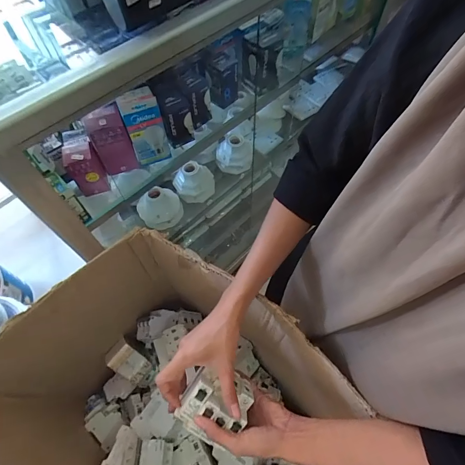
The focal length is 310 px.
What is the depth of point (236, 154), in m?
0.866
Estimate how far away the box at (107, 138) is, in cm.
57.5
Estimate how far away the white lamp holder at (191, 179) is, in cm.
84.7
